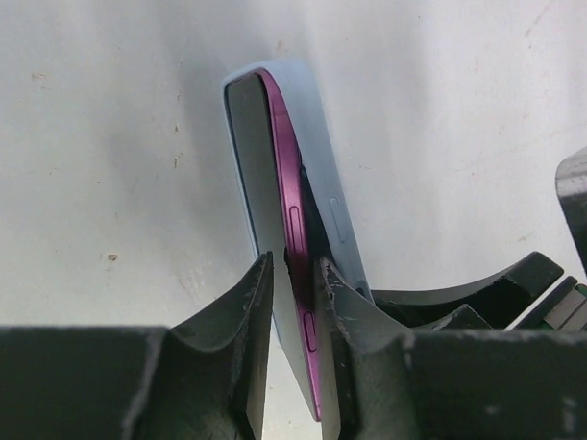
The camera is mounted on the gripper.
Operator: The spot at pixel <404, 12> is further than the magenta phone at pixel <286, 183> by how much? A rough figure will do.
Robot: 3 inches
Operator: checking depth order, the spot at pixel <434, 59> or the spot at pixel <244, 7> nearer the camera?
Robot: The spot at pixel <244, 7>
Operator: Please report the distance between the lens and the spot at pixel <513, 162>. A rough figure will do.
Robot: 10 inches
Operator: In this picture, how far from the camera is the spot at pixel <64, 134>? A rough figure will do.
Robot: 6 inches
